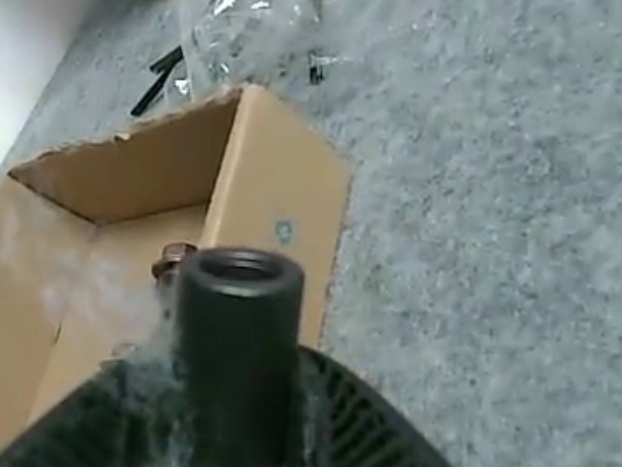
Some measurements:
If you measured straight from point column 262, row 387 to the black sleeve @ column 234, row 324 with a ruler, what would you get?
1.1 cm.
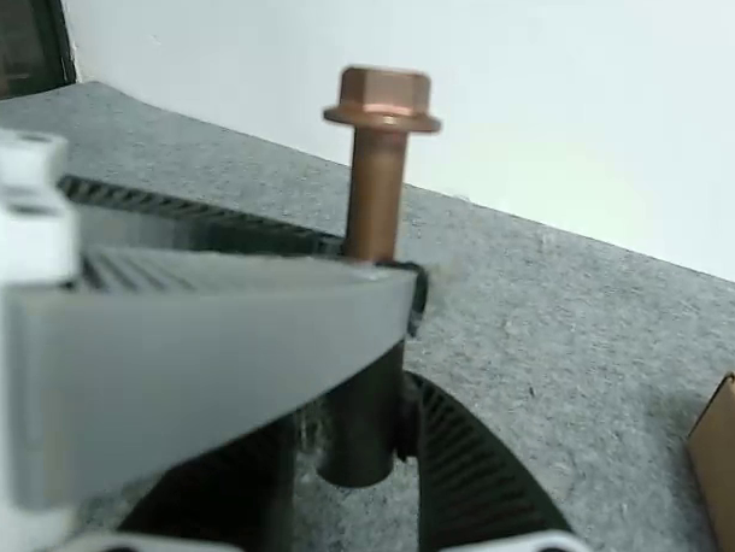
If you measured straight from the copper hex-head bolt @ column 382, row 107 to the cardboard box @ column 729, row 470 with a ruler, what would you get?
23.1 cm.
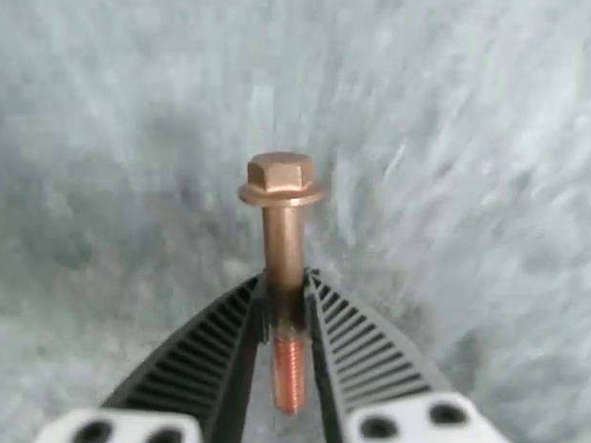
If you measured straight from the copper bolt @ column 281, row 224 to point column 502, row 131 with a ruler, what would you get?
9.6 cm.
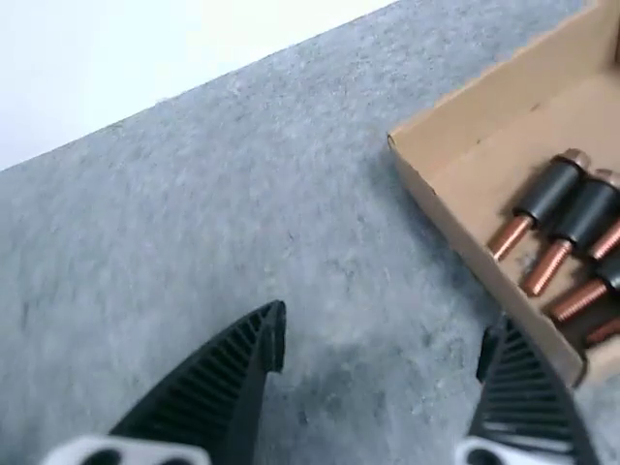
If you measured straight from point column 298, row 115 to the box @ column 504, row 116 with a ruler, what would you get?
15.7 cm.
